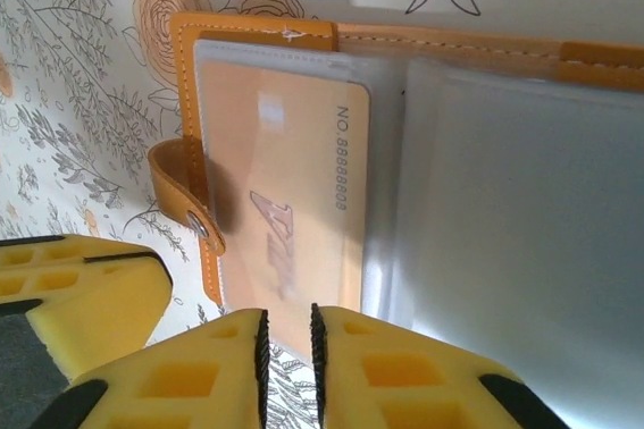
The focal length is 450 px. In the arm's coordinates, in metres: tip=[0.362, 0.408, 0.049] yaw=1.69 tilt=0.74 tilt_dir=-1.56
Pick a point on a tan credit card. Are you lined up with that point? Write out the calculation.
Tan credit card: at (285, 135)
Going straight down, the gripper lands at: (349, 279)
Offset right in the image ≈ -0.019 m
Offset up in the image ≈ 0.034 m
Image right, in the arm's axes = (cos(yaw), sin(yaw)) = (cos(1.69), sin(1.69)) = (-0.119, 0.993)
Image up, in the arm's axes = (-sin(yaw), cos(yaw)) = (-0.993, -0.119)
Move = offset right · image right + offset up · image up = -0.019 · (-0.119, 0.993) + 0.034 · (-0.993, -0.119) = (-0.032, -0.023) m
Goal = tip + move = (0.362, 0.408) + (-0.032, -0.023) = (0.330, 0.385) m
Distance to move = √((-0.032)² + (-0.023)²) = 0.039 m
Lined up (within 0.02 m)? 0.039 ≥ 0.02, so no
